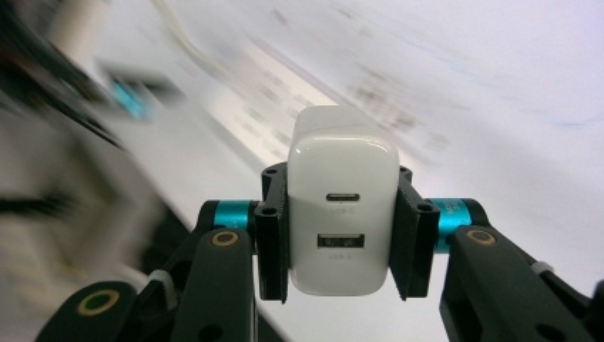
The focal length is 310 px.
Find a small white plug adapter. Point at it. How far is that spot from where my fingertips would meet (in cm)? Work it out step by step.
Where the fingertips would meet: pixel (326, 188), depth ≈ 11.2 cm
Small white plug adapter: pixel (342, 160), depth ≈ 8.5 cm
Forward = object depth − fingertip depth = 8.5 − 11.2 = -2.7 cm
Right of the fingertips ≈ 0.2 cm
Down from the fingertips ≈ -0.9 cm
Distance = √(forward² + right² + down²) = √((-2.7)² + 0.2² + (-0.9)²) = 2.9 cm
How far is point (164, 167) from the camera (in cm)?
39.2
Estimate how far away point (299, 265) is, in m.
0.095
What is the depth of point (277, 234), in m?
0.079
